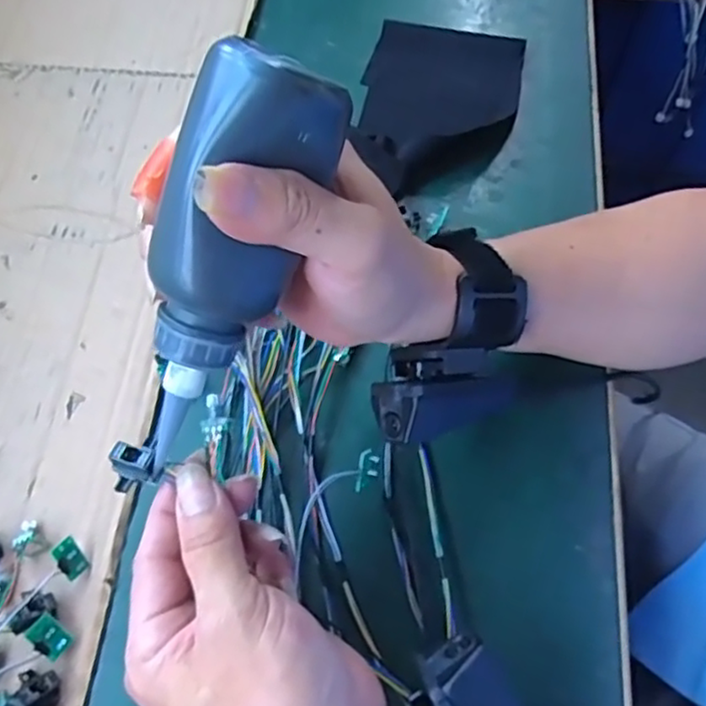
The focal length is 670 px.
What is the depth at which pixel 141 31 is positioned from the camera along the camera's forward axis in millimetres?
484

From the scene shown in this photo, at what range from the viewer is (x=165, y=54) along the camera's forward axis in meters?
0.474

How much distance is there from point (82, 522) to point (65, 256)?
165 millimetres

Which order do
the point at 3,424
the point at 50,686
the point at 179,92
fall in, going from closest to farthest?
the point at 50,686, the point at 3,424, the point at 179,92

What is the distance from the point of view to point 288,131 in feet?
0.662

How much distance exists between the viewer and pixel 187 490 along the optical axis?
0.257m

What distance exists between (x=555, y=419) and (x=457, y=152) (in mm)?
177

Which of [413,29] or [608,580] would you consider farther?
[413,29]

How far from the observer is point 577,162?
42.6 centimetres

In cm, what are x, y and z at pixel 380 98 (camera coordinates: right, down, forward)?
(1.9, -17.6, 45.9)

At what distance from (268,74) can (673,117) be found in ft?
2.496

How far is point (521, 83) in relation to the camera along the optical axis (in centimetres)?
45.2

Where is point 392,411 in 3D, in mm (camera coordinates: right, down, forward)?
(18, 26, 300)

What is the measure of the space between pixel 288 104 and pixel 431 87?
0.954ft

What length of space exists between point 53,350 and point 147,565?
17.7 centimetres

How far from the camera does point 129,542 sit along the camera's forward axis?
338 mm

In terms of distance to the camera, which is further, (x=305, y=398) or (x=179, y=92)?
(x=179, y=92)

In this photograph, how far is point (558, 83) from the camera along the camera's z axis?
45.1cm

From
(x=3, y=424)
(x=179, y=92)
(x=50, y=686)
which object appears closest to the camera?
(x=50, y=686)

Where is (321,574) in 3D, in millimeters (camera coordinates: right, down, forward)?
(-15, 107, 324)

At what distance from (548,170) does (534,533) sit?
0.753ft

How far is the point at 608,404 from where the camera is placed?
0.353 meters

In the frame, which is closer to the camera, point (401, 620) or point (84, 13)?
point (401, 620)
